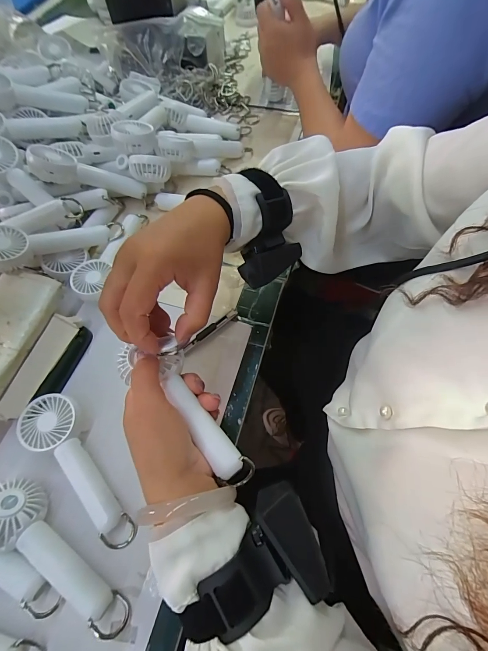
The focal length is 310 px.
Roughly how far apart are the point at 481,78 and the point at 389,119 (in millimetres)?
83

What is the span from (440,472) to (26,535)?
0.328m

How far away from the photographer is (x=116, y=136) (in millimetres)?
417

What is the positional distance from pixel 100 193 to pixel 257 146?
28.6 cm

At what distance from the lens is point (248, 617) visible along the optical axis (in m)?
0.183

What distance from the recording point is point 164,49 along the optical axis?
0.525 metres

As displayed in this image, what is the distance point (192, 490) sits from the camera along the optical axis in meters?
0.211

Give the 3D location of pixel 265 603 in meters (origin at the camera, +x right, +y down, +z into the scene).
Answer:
(0.013, 0.171, 0.191)

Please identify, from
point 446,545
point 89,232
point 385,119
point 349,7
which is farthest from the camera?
point 349,7

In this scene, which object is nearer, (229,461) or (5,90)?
(229,461)

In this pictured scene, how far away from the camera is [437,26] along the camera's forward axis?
29.3 cm

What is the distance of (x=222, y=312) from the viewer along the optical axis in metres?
0.395

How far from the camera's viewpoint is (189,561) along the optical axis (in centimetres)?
19.1

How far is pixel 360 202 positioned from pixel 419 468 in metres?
0.253

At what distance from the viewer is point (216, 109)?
23.23 inches

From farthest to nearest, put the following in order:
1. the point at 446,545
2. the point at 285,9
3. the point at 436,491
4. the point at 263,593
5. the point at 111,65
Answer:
the point at 111,65 > the point at 285,9 > the point at 263,593 > the point at 436,491 > the point at 446,545

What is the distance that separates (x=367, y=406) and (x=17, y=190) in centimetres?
49.6

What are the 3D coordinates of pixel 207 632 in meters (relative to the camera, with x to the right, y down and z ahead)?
(-0.021, 0.181, 0.183)

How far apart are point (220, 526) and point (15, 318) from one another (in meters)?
0.309

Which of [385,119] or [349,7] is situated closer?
[385,119]

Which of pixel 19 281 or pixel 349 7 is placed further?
pixel 349 7

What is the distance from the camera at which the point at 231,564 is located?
0.193 m

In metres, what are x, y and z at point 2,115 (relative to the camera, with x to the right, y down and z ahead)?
(-0.328, -0.285, 0.423)
